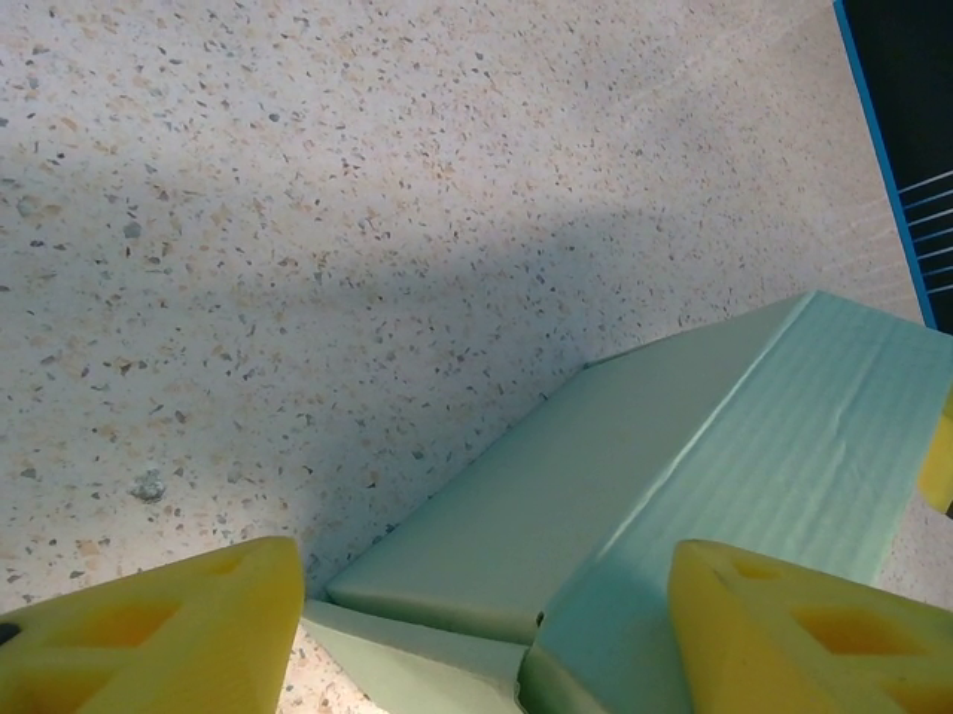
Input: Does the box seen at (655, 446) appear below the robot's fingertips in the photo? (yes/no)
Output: No
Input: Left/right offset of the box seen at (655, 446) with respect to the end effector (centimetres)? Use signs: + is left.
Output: -4.1
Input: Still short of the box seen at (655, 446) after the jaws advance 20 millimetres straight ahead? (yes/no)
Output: Yes
